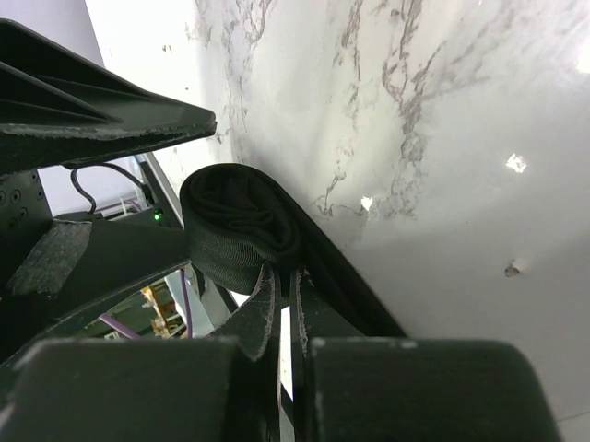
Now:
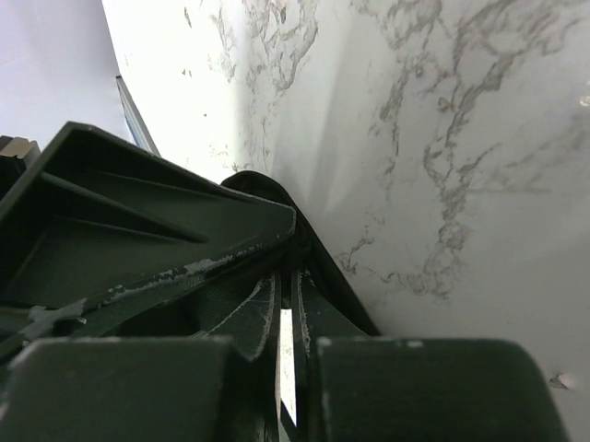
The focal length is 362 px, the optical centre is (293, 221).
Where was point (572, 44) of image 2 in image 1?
out of view
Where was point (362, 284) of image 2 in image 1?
[339, 223]
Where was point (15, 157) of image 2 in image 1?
moved
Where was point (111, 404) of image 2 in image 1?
on the gripper
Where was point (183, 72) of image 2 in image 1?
[164, 48]
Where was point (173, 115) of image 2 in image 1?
hidden
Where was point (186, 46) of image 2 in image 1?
[165, 20]
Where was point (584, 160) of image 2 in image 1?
[515, 38]
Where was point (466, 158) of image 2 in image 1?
[418, 65]
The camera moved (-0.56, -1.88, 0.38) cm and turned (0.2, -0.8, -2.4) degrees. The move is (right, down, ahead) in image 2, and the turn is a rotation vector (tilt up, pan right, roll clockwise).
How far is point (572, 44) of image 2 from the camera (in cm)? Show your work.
In image 1: out of view, so can't triangulate
Depth by eye ~ 5.0 cm
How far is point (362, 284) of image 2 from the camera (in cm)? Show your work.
In image 1: (339, 223)
Lens distortion: small
Corrected for the turn = (339, 223) rotated by (-0.2, 0.8, 2.4) degrees = (344, 226)
Parallax in y = 226 - 284 = -58 px
Pixels from centre = 226 - 221 = 5 px
Depth = (focal length * move down - pixels from centre * move ahead) / parallax = (362 * (-1.88) - 5 * 0.38) / (-58) = (-680.56 - 1.9) / (-58) = -682.46 / (-58) = 11.8 cm
